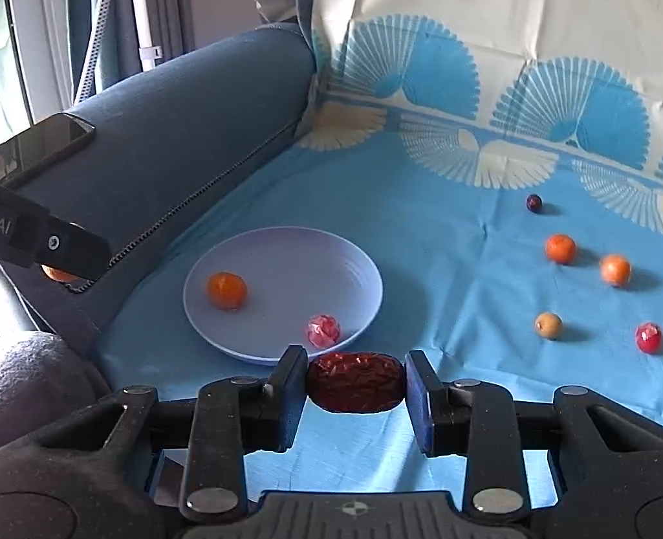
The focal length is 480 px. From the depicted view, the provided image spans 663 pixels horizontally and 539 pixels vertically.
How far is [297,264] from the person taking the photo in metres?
0.527

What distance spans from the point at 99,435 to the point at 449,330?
0.413 metres

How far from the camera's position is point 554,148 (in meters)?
0.720

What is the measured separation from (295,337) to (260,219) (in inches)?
8.50

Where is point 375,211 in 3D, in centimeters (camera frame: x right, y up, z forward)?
(5.7, 7.6, 62.7)

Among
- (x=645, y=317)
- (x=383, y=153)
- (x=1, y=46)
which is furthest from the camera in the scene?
(x=1, y=46)

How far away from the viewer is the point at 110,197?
1.506 feet

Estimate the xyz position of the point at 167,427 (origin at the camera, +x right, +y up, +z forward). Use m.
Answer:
(-0.033, -0.032, 0.090)

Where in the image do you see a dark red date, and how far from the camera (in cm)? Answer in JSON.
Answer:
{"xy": [356, 381], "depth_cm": 13.3}

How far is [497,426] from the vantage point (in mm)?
79

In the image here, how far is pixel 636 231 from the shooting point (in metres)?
0.578

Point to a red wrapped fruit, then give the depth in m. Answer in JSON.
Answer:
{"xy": [323, 329], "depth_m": 0.427}

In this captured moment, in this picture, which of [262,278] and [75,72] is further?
[75,72]

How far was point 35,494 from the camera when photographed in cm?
5.4

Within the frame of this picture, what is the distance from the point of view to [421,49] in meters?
0.732

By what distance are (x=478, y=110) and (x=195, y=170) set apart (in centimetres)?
46.6

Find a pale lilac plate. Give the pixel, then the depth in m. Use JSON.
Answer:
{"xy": [355, 266], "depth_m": 0.513}

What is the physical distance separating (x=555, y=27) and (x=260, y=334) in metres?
0.633

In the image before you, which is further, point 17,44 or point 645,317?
point 17,44

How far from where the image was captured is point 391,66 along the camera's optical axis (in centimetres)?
76.0

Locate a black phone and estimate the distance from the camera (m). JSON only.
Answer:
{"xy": [38, 147], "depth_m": 0.417}
